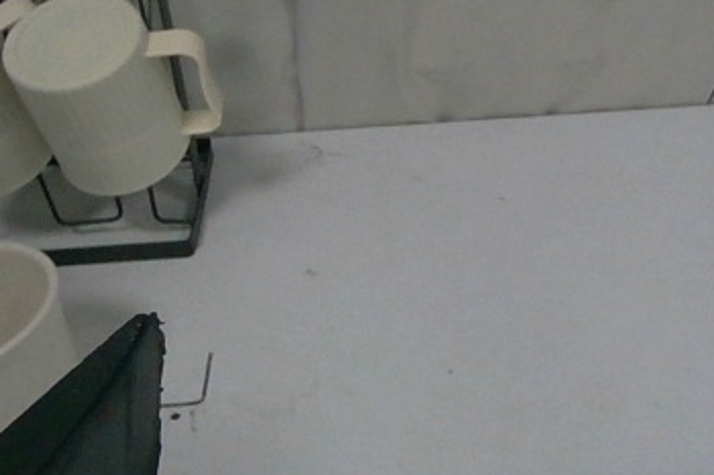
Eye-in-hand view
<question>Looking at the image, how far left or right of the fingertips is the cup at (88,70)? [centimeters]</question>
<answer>Around 16.7 centimeters left.</answer>
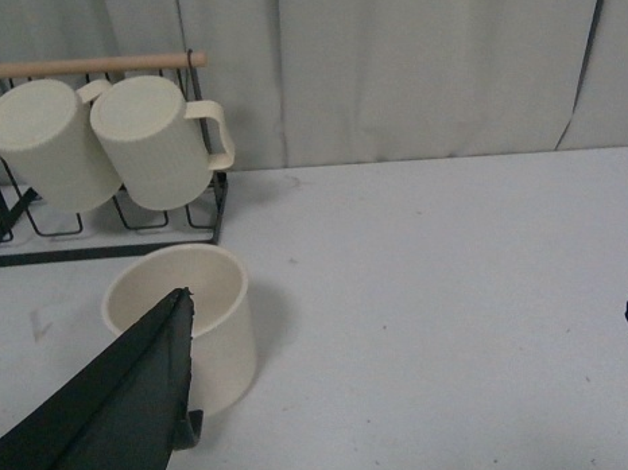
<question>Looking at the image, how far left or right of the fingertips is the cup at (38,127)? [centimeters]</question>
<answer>Around 24.8 centimeters left.</answer>
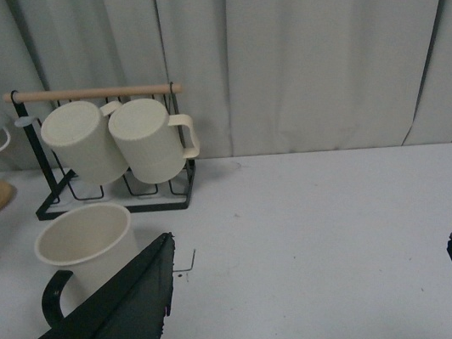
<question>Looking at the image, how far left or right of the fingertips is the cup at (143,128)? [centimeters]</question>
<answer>Around 16.8 centimeters left.</answer>
